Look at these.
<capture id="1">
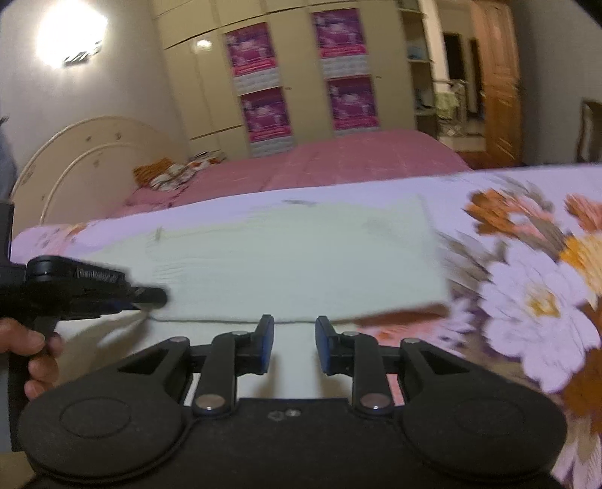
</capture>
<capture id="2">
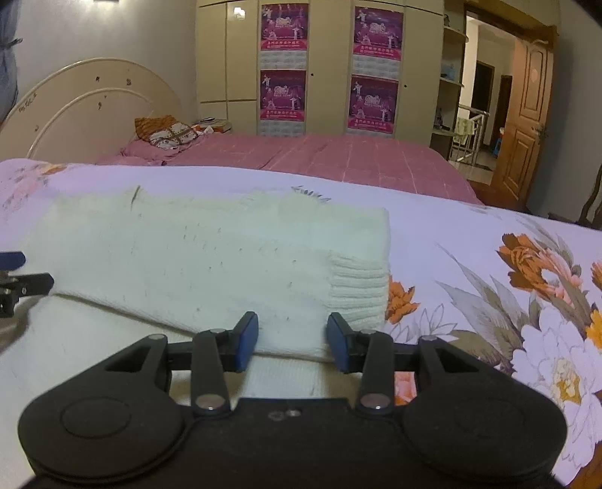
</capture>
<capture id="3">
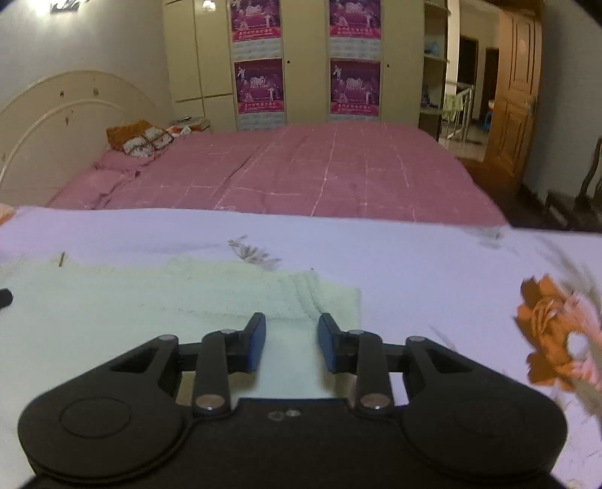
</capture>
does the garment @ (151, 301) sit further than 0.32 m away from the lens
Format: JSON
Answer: {"result": false}
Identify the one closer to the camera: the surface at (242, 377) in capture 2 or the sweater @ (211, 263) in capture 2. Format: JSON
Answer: {"result": "surface at (242, 377) in capture 2"}
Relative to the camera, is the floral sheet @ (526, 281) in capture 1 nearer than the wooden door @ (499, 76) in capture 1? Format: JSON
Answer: {"result": true}
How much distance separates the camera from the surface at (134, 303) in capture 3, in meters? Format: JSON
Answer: {"result_m": 0.15}
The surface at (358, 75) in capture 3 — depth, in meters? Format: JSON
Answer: {"result_m": 1.81}
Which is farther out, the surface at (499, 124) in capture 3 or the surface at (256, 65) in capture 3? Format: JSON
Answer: {"result": "surface at (499, 124) in capture 3"}
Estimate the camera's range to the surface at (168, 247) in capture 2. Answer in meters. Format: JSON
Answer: {"result_m": 0.21}
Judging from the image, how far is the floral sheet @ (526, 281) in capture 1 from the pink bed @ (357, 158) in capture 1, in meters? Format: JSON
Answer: {"result_m": 1.26}
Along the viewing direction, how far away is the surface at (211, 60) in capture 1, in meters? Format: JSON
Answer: {"result_m": 1.93}
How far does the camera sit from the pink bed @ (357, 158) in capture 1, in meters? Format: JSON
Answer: {"result_m": 1.32}
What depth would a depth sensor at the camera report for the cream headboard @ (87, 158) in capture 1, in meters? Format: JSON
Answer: {"result_m": 1.21}
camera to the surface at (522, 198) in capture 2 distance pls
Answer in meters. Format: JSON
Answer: {"result_m": 2.02}
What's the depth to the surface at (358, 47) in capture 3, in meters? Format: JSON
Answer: {"result_m": 1.66}
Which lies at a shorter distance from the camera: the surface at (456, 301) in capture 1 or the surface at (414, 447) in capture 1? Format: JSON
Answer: {"result": "surface at (414, 447) in capture 1"}
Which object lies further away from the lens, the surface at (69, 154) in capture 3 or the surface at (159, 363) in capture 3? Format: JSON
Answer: {"result": "surface at (69, 154) in capture 3"}
